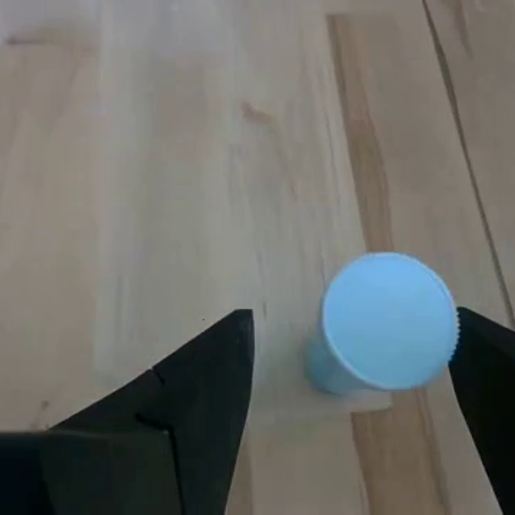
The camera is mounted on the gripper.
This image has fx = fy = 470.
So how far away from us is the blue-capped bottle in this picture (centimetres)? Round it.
9 cm
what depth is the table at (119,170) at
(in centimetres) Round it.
16 cm
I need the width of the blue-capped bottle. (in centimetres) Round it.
3 cm
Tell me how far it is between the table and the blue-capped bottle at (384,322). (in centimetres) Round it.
11 cm
